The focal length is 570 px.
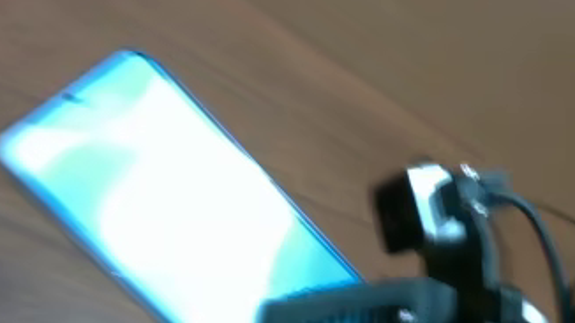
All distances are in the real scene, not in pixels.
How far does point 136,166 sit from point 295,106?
1.581ft

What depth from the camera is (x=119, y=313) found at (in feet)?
1.39

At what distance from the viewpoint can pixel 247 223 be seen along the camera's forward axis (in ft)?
0.80

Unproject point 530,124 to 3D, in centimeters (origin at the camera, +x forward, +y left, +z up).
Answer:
(89.4, -38.6, 5.8)

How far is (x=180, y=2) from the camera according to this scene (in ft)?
2.22

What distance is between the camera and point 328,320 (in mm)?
236

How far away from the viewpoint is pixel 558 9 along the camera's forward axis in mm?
758

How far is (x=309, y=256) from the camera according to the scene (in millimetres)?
251

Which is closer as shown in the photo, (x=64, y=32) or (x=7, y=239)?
(x=7, y=239)

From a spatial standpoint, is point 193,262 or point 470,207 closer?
point 193,262

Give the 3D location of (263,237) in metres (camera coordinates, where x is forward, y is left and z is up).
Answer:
(0.244, 0.010, -0.033)

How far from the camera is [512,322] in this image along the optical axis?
0.23 m

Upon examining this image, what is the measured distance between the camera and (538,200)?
3.327 feet

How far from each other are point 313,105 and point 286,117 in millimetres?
60

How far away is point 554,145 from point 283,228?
0.81 meters

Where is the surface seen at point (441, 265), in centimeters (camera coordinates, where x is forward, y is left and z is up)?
(27.9, -7.7, -5.2)

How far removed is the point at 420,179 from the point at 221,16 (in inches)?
19.18

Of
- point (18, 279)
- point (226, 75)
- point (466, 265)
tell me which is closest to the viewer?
point (466, 265)

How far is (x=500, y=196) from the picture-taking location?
0.28 metres

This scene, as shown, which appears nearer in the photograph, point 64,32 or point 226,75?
point 64,32

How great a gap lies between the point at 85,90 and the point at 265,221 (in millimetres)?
89

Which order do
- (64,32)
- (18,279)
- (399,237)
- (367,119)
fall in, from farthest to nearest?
(367,119) > (64,32) > (18,279) > (399,237)

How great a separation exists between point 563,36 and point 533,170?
0.27m
